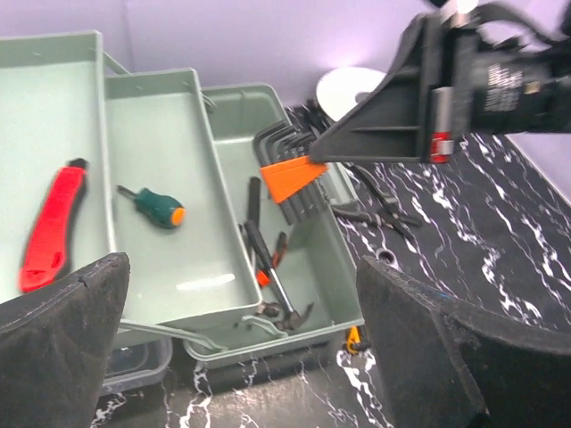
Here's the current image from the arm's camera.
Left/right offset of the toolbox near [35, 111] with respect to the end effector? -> Left 25.0 centimetres.
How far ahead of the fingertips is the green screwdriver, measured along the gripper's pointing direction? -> 20.4 centimetres.
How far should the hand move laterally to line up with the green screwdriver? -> Left 9.2 centimetres.
